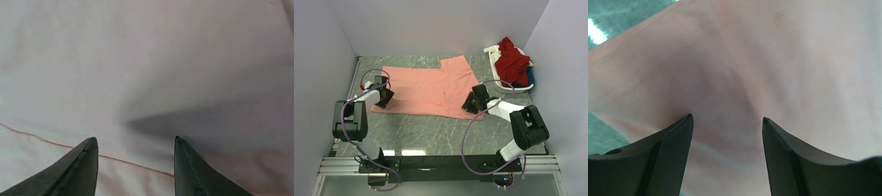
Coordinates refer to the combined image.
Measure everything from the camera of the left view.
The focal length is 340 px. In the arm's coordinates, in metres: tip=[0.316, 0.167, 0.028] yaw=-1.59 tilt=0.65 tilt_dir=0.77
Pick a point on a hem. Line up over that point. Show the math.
Hem: at (123, 158)
Spot straight below the gripper: (151, 131)
Offset right in the image ~ -0.017 m
Offset up in the image ~ -0.020 m
Image right, in the arm's axes = (cos(yaw), sin(yaw)) = (cos(-1.59), sin(-1.59)) = (-0.019, -1.000)
Image up, in the arm's axes = (-sin(yaw), cos(yaw)) = (1.000, -0.019)
Move = offset right * image right + offset up * image up = -0.017 * (-0.019, -1.000) + (-0.020) * (1.000, -0.019) = (-0.020, 0.017) m
Target = tip + move = (0.316, 0.167) + (-0.020, 0.017) = (0.296, 0.184) m
Distance to move = sqrt((-0.020)**2 + 0.017**2) = 0.026 m
Already lined up (within 0.02 m)? 0.026 >= 0.02, so no
